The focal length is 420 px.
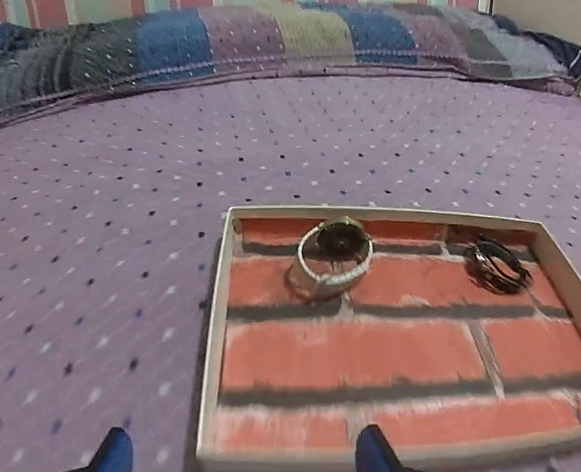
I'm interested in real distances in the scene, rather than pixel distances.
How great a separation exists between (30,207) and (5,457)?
14.26 inches

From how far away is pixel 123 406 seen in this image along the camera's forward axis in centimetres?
25.0

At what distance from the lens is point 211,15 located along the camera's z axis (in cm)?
96.7

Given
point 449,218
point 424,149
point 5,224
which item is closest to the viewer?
point 449,218

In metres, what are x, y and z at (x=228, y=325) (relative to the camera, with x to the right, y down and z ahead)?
(-0.047, 0.067, 0.310)

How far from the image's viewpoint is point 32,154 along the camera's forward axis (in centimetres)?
62.3

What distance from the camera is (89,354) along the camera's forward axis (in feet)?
0.936

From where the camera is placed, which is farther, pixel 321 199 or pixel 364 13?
pixel 364 13

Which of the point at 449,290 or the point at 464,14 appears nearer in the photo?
the point at 449,290

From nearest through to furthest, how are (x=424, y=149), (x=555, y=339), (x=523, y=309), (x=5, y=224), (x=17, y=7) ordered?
(x=555, y=339) → (x=523, y=309) → (x=5, y=224) → (x=424, y=149) → (x=17, y=7)

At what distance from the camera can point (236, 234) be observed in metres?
0.396

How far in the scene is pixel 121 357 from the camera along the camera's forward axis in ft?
0.934

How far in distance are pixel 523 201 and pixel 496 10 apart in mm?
1418

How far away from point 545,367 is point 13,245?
552 mm

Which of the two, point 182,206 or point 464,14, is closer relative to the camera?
point 182,206

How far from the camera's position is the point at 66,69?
0.825m

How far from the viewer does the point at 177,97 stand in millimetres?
796

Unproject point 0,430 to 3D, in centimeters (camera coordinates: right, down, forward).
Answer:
(-20.8, 13.1, 22.2)

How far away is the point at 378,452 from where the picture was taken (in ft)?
0.305

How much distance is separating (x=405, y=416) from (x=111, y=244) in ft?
1.051

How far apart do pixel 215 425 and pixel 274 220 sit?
0.669 feet

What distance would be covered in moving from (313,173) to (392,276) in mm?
192

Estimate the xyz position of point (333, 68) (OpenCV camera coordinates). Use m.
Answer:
(0.105, -0.391, 0.916)
